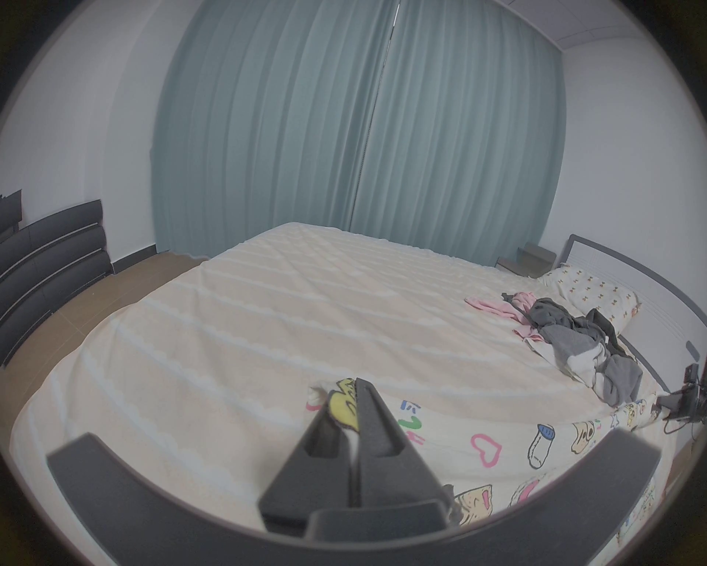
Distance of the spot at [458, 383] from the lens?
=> 23.0 cm
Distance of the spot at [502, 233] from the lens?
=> 128.3 cm
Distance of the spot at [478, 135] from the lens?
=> 94.6 cm
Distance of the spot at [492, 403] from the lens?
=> 19.9 cm
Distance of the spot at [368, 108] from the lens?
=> 90.0 cm
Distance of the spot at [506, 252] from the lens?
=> 137.8 cm
